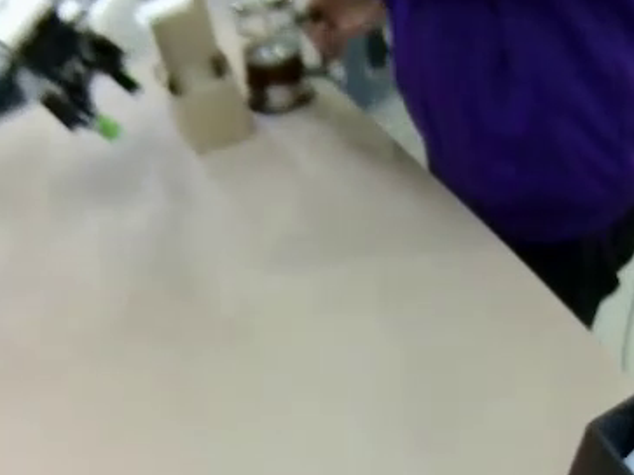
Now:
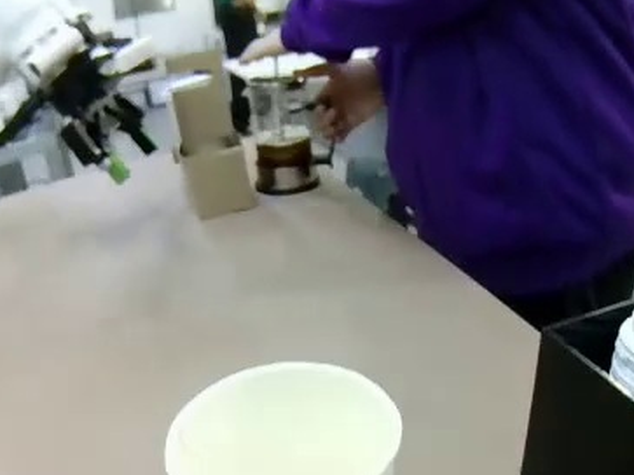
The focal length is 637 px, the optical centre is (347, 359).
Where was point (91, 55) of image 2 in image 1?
[61, 12]
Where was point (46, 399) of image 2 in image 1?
[89, 413]
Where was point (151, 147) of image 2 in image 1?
[133, 85]
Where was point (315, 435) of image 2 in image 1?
out of view
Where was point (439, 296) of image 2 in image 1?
[458, 256]
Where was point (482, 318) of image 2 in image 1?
[503, 285]
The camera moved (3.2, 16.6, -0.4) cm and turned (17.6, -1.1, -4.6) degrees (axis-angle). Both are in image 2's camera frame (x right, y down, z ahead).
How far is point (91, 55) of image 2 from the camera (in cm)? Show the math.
Same point in image 1: (61, 12)
Lens distortion: too large to triangulate
Depth ≈ 67.5 cm
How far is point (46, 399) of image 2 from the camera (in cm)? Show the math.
Same point in image 1: (89, 413)
Lens distortion: too large to triangulate
Depth ≈ 53.7 cm
